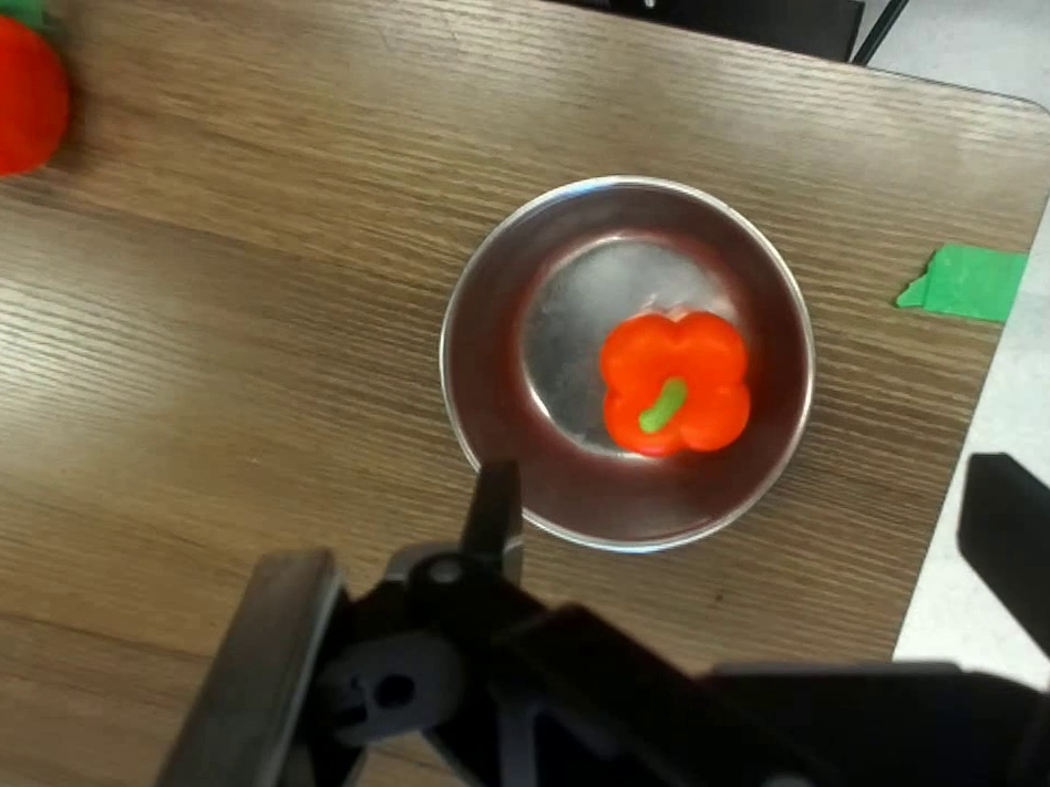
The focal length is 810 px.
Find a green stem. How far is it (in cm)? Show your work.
Pixel: (656, 416)
Opposite edges: (644, 431), (683, 381)
Apparent size = sqrt((683 - 644)^2 + (431 - 381)^2) = 63 px
True size ≈ 2.1 cm
Distance from the camera = focal length * true size / apparent size = 810 * 2.1 / 63 = 27.0 cm
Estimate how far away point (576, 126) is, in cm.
29.0
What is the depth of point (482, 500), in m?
0.14
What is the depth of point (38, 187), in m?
0.32
